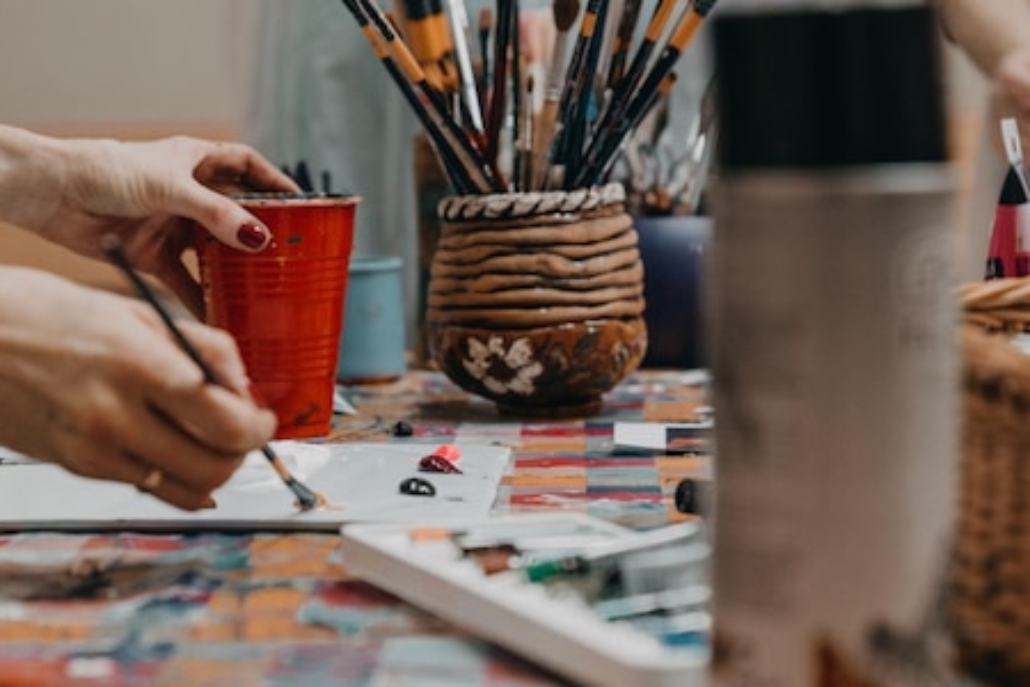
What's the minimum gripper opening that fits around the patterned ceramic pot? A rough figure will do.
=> 0.1 metres
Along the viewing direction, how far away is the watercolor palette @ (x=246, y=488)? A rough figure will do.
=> 1.2 metres
